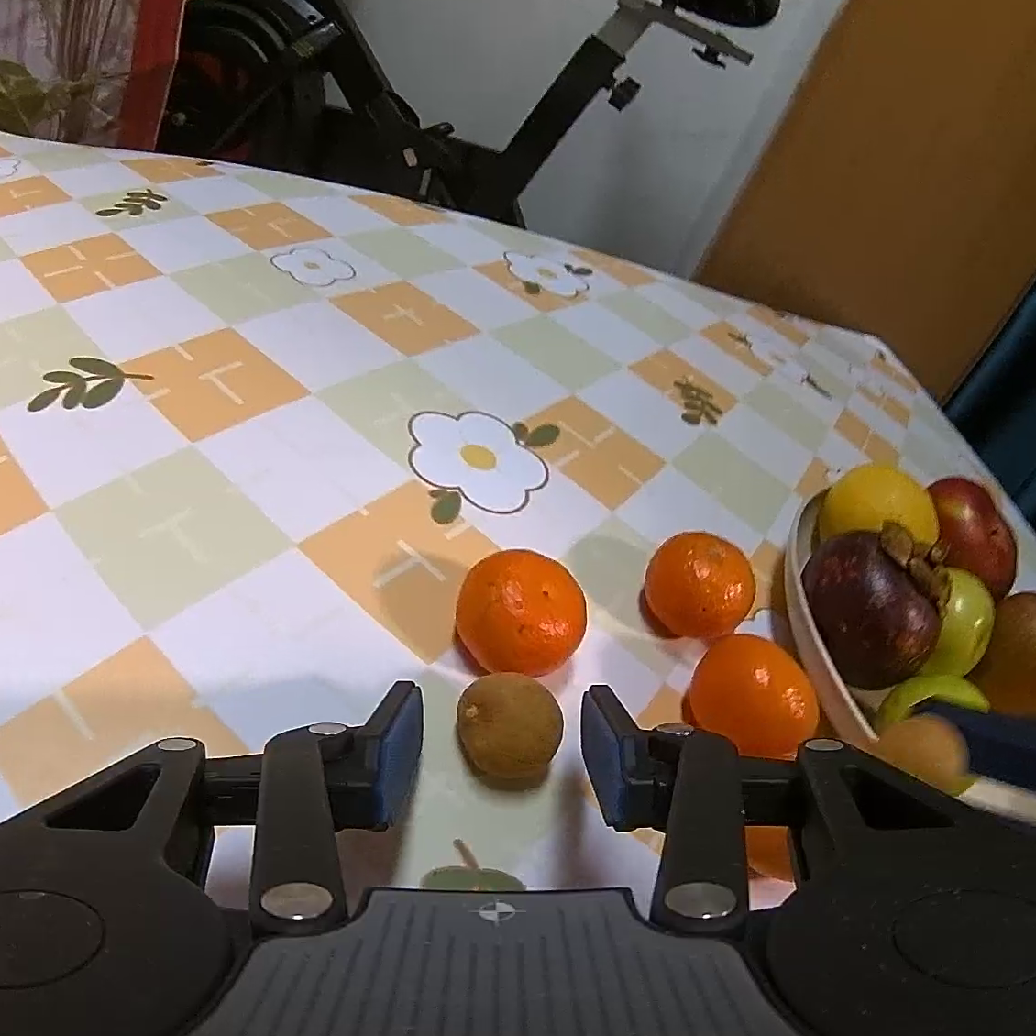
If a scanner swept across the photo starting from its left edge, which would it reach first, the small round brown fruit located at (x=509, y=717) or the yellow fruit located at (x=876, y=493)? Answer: the small round brown fruit
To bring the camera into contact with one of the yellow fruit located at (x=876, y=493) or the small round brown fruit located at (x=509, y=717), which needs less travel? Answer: the small round brown fruit
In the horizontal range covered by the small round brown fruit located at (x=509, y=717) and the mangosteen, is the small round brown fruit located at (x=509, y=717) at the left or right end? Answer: left
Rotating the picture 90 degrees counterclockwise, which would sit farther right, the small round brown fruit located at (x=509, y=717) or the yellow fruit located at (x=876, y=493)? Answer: the small round brown fruit
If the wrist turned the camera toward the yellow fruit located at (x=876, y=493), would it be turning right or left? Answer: right
